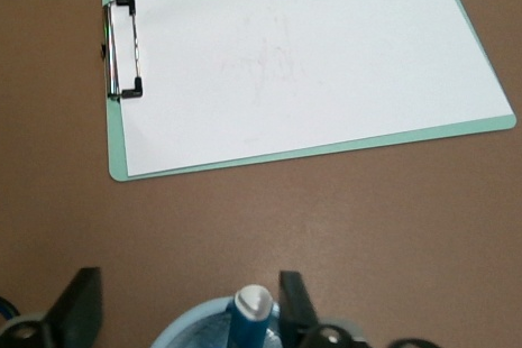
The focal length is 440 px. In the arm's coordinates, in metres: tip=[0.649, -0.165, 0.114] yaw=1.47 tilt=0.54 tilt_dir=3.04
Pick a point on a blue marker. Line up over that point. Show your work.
Blue marker: at (246, 344)
Where the gripper would land: (203, 306)
Offset right in the image: about 0.020 m
Offset up in the image: about -0.019 m
Image right, in the arm's axes = (cos(yaw), sin(yaw)) = (cos(1.47), sin(1.47)) = (0.101, 0.995)
Image up, in the arm's axes = (-sin(yaw), cos(yaw)) = (-0.995, 0.101)
Move = offset right * image right + offset up * image up = 0.020 * (0.101, 0.995) + (-0.019) * (-0.995, 0.101) = (0.021, 0.018) m
New position = tip + move = (0.649, -0.165) + (0.021, 0.018) = (0.670, -0.147) m
Distance to move = sqrt(0.021^2 + 0.018^2) = 0.028 m
Lined up before the move (within 0.02 m)? 0.028 >= 0.02, so no
